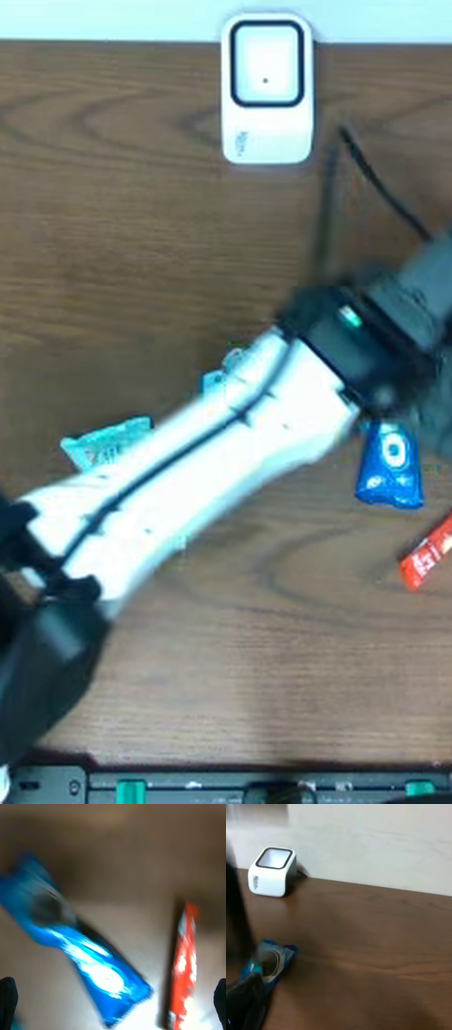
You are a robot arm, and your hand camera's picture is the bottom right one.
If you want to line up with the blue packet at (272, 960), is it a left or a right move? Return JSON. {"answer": "left"}
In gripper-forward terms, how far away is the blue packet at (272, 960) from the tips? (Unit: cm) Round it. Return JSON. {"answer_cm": 15}
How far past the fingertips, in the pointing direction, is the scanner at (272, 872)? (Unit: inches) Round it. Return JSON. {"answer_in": 15}
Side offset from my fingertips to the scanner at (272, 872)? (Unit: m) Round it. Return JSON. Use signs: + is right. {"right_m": -0.20}
